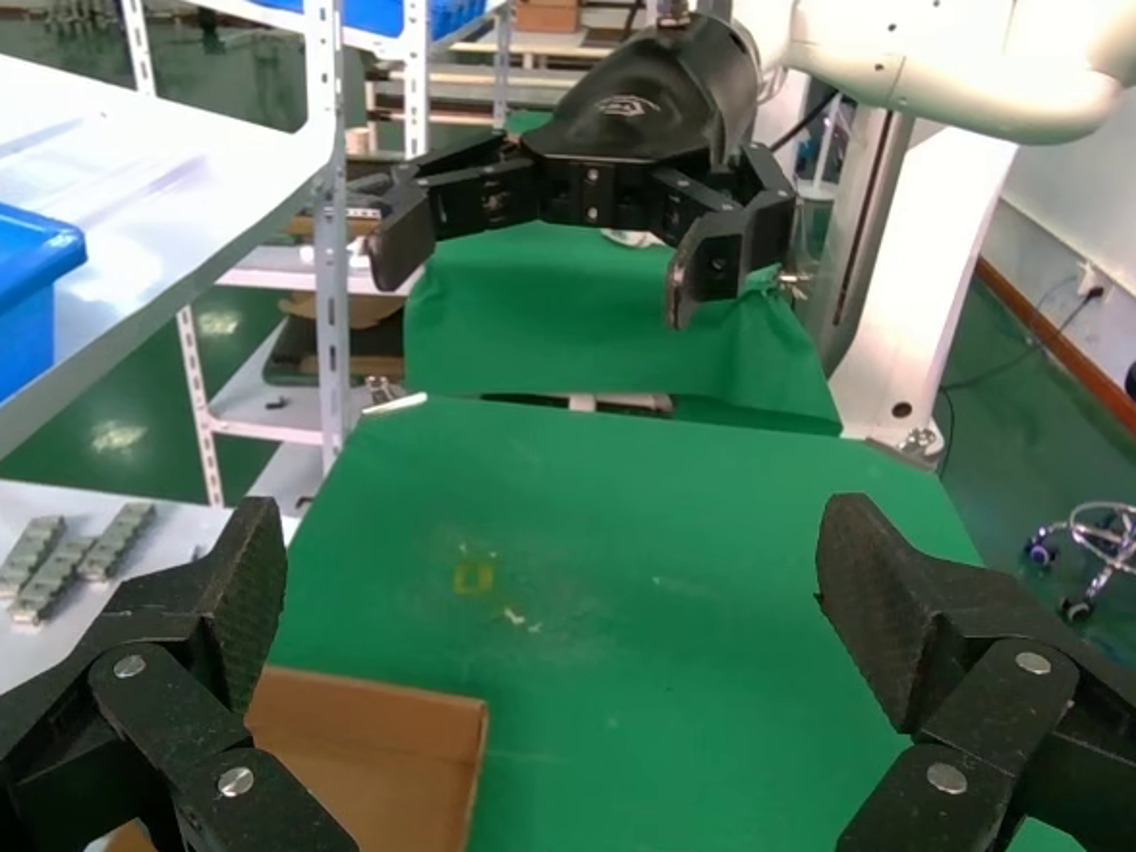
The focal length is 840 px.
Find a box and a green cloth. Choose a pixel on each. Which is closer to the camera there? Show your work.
Box: at (377, 744), depth ≈ 54.2 cm
Green cloth: at (538, 300), depth ≈ 136.1 cm
Comparison: 54.2 < 136.1
Answer: box
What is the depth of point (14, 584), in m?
0.79
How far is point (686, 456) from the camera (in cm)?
84.4
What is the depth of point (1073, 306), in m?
2.88
